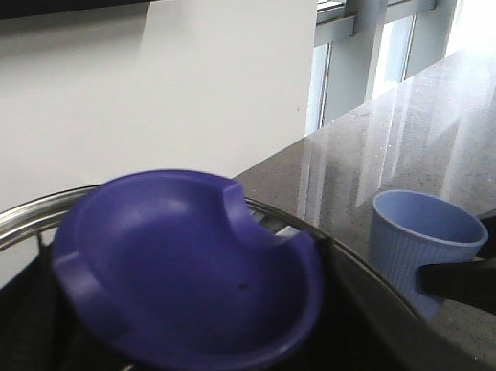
<question>What depth does the camera see the pale blue ribbed cup at?</question>
<answer>Roughly 417 mm</answer>
<question>Does a 27 mm opening suffice to grasp the purple curved lid across its width?</question>
<answer>No</answer>
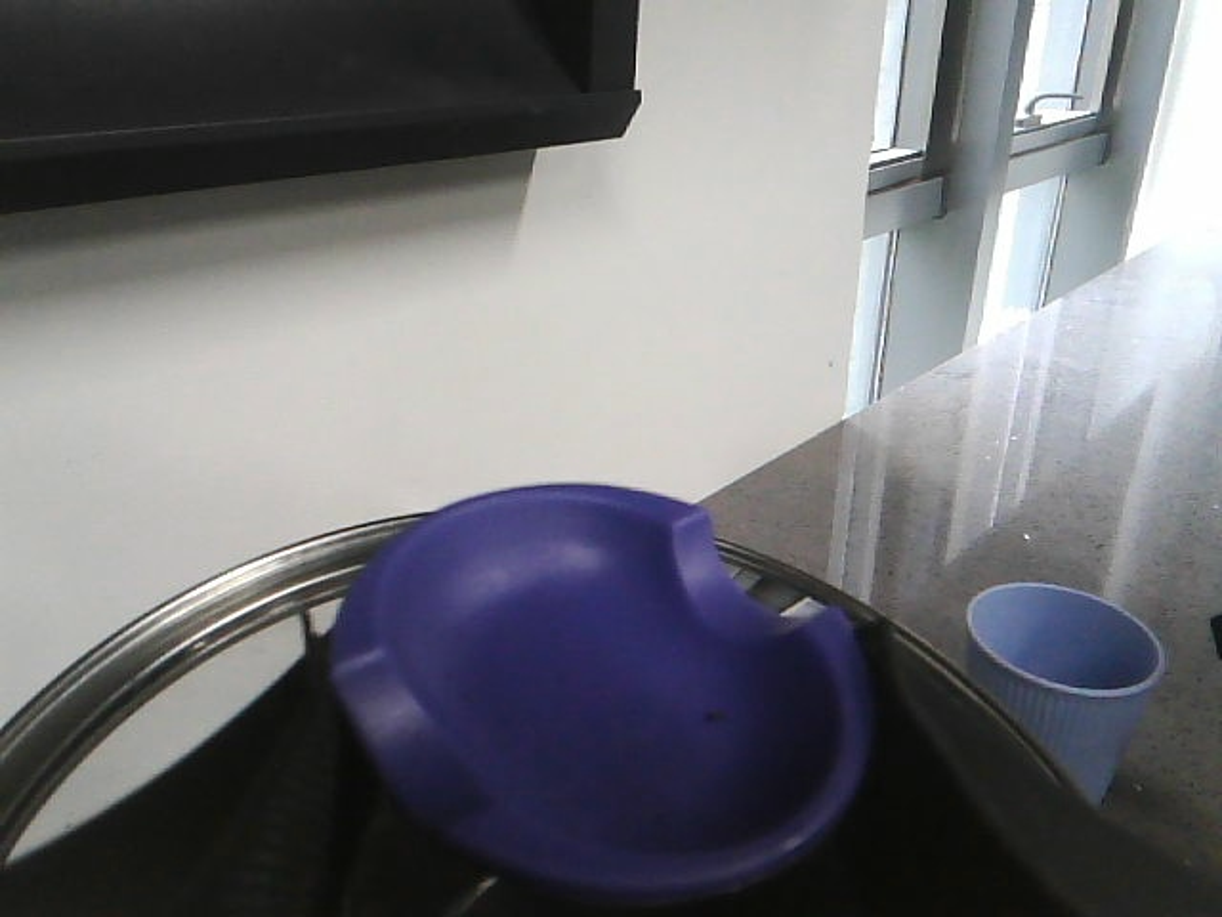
<question>What depth does the camera see the purple curved lid at?</question>
<answer>Roughly 102 mm</answer>
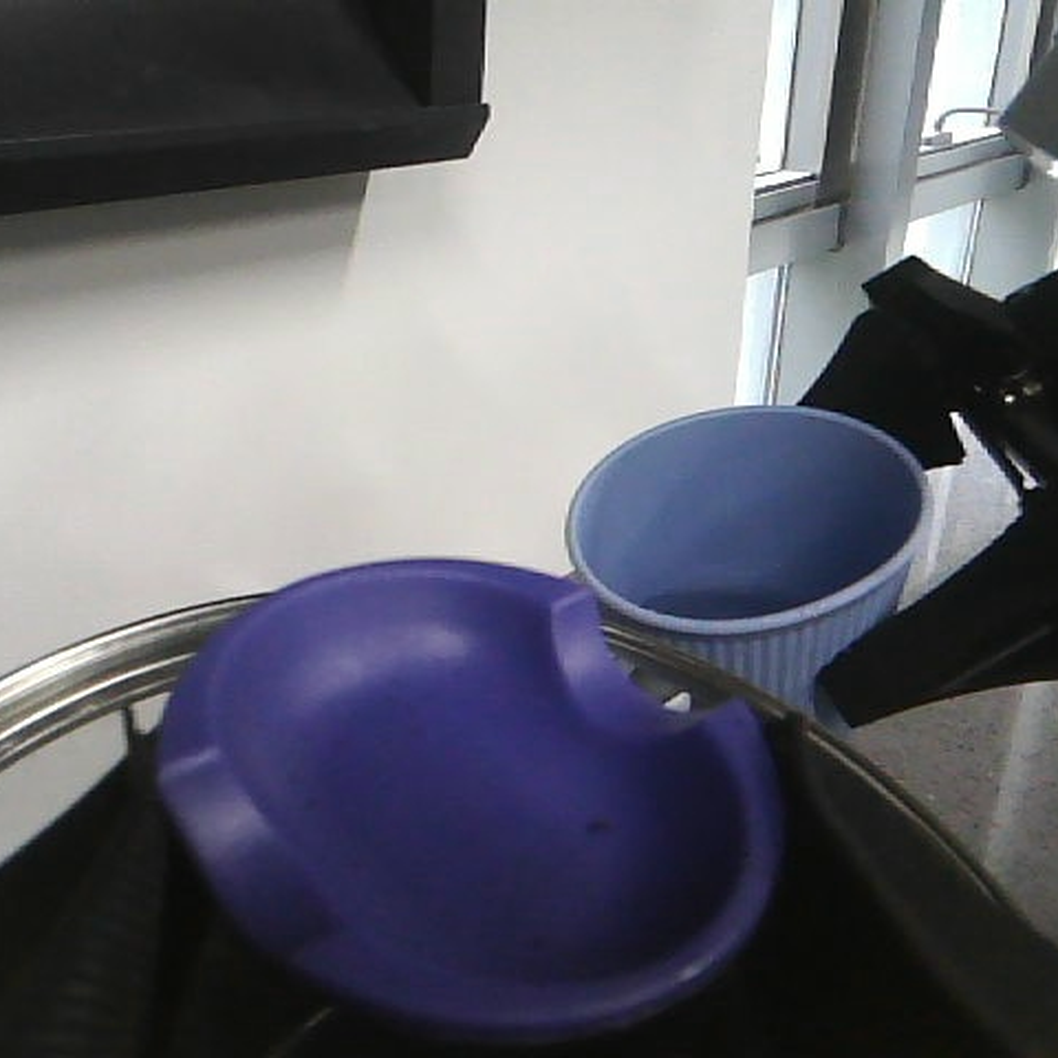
<question>What depth does the camera see the pale blue ribbed cup at?</question>
<answer>Roughly 300 mm</answer>
